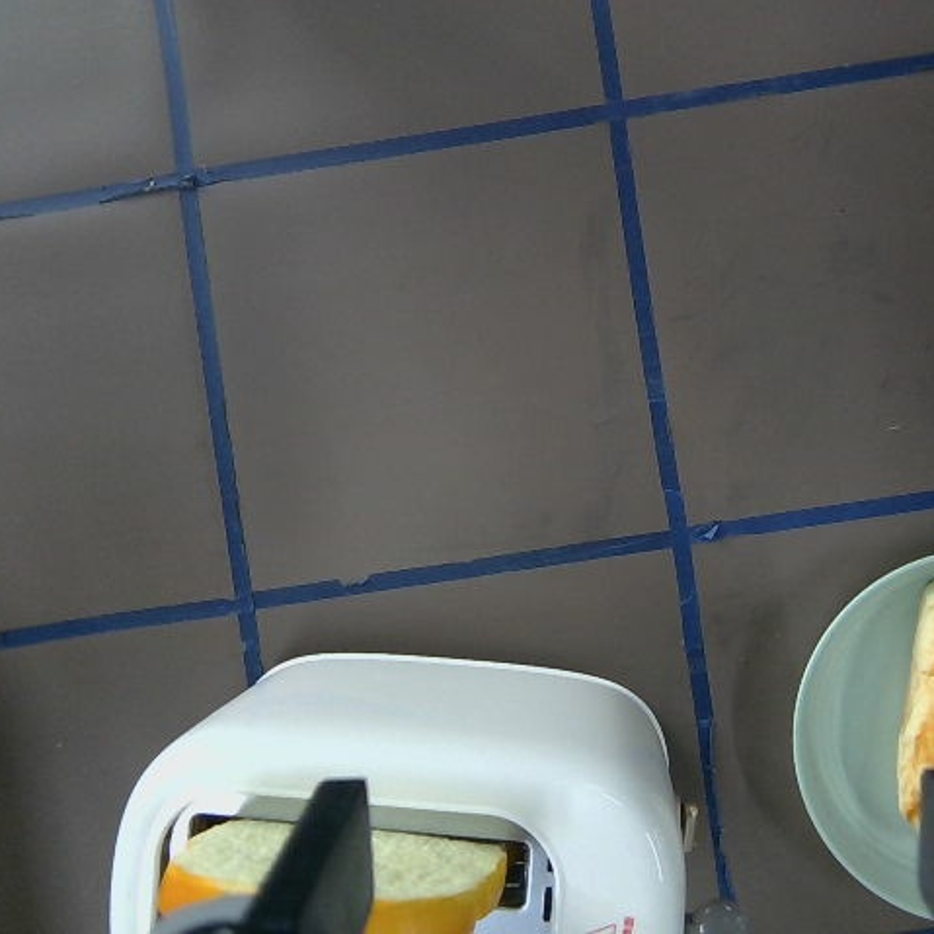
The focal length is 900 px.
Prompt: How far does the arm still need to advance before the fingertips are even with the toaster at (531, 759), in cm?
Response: Roughly 18.8 cm.

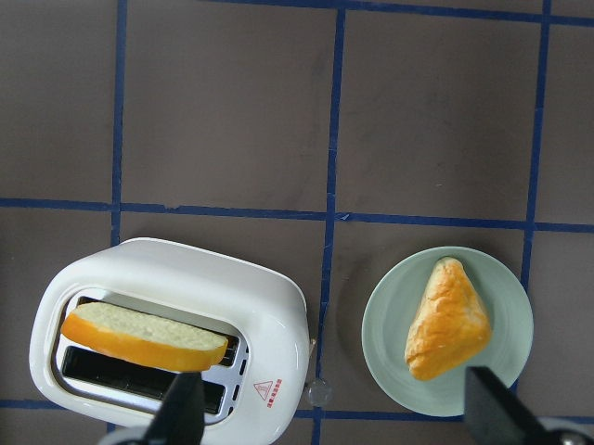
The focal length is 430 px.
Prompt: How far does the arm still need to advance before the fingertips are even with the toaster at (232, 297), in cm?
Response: Roughly 19.3 cm.

